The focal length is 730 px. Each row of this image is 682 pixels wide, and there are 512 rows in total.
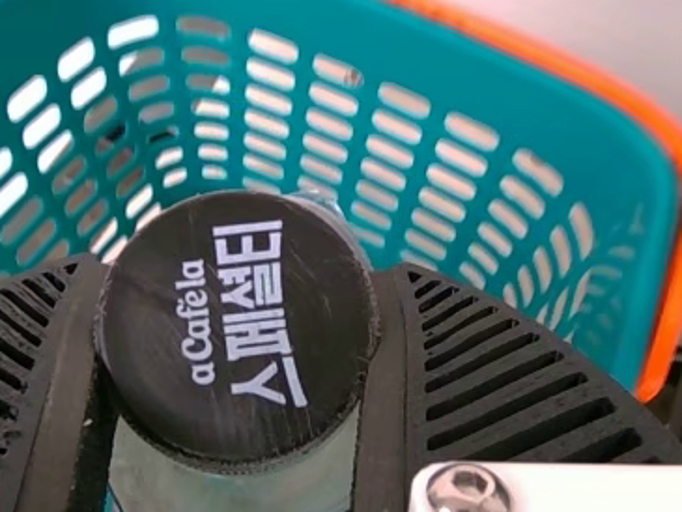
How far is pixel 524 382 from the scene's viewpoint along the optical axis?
9.4 centimetres

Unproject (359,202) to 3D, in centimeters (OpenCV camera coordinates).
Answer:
(1.0, -3.0, 40.5)

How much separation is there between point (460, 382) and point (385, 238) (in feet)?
1.055

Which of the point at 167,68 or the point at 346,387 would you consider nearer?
the point at 346,387

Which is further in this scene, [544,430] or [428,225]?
[428,225]

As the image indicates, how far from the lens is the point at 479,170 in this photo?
0.344m

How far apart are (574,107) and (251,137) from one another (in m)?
0.181

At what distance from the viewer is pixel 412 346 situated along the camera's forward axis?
0.103 m

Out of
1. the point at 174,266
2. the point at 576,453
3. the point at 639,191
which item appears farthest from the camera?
the point at 639,191

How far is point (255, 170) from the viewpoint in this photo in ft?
1.375

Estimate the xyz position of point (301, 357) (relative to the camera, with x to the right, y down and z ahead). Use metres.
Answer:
(-0.005, 0.014, 0.100)

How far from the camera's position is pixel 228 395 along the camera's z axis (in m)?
0.098

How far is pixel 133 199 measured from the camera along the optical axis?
0.400 metres

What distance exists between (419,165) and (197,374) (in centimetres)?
27.4

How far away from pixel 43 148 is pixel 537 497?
0.975ft

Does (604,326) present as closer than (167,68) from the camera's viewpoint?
Yes

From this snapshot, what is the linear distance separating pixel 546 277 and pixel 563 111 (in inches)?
2.99

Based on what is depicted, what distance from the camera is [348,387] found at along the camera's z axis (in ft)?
0.325

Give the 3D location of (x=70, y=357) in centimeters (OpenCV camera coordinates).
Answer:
(-3.6, 1.4, 9.6)

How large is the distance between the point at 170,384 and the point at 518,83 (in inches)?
9.26

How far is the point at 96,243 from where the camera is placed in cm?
38.4

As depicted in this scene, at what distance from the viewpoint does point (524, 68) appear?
0.290m

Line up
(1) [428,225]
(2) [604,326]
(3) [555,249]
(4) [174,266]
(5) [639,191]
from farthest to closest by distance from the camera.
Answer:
(1) [428,225] > (3) [555,249] > (5) [639,191] > (2) [604,326] > (4) [174,266]
